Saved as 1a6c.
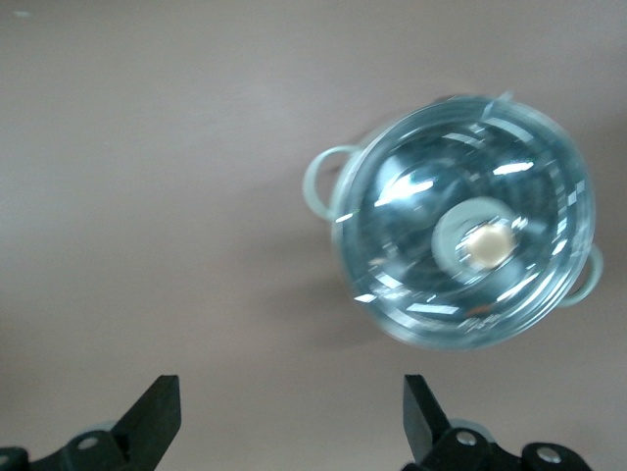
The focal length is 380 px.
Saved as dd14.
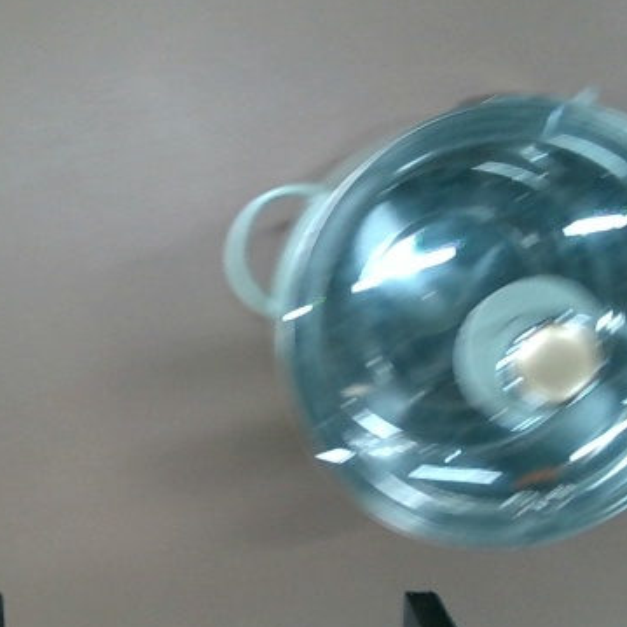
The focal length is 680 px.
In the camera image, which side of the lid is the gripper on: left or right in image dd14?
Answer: left
